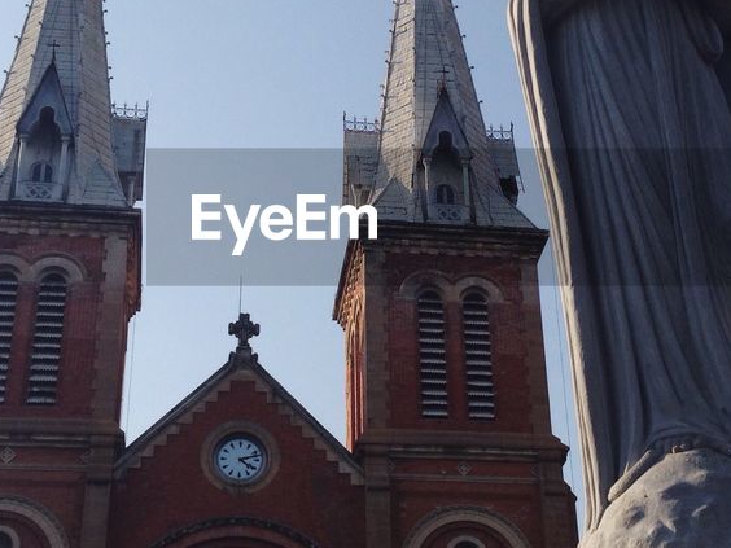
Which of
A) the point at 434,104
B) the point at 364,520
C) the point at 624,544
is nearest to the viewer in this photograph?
the point at 624,544

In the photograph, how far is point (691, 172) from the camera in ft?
19.7

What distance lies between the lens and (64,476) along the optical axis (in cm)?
2586

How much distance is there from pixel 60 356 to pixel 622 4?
865 inches

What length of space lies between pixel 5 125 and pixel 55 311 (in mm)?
4532

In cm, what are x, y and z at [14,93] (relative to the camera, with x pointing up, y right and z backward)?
(369, -717, -3031)

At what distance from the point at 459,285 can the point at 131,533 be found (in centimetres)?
783

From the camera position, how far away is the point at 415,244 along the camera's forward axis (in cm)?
2908

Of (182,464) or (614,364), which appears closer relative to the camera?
(614,364)

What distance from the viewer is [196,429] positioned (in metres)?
27.2

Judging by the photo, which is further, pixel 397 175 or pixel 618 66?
pixel 397 175

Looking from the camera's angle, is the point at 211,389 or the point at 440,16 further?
the point at 440,16

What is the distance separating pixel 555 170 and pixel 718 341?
1.00m

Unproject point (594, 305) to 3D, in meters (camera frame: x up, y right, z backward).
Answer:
(-0.12, 0.91, -5.86)

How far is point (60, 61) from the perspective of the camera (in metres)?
30.7

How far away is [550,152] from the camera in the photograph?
20.2 feet

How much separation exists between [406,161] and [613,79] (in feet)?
80.9

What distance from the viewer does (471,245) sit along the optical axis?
29167 mm

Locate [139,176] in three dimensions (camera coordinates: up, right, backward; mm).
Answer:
(2056, -4768, -31265)

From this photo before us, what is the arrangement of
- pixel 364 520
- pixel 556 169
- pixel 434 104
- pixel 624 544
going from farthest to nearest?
pixel 434 104
pixel 364 520
pixel 556 169
pixel 624 544

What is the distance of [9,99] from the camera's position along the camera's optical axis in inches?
1195

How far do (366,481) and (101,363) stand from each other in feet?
17.2

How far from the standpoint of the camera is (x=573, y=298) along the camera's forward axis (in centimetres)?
590
